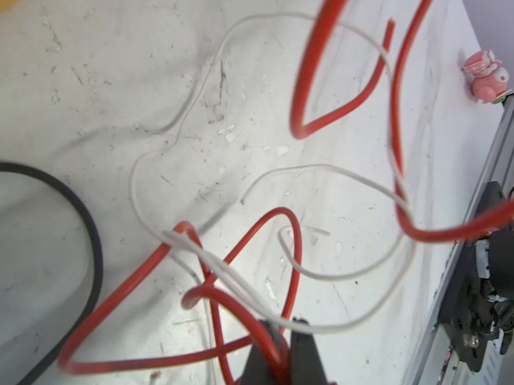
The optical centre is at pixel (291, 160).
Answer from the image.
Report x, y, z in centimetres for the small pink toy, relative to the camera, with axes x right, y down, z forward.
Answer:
(23.8, -9.9, 38.2)
